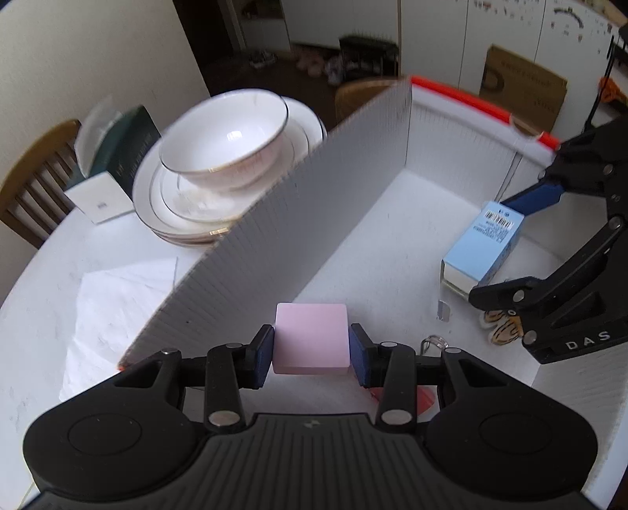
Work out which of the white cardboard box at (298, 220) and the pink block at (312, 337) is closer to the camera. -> the pink block
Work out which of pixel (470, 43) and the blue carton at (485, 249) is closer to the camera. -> the blue carton at (485, 249)
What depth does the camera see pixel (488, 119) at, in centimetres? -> 17.3 centimetres
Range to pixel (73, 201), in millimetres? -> 276 millimetres
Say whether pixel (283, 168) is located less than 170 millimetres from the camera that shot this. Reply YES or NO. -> NO
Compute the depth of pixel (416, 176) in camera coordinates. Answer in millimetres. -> 277 millimetres
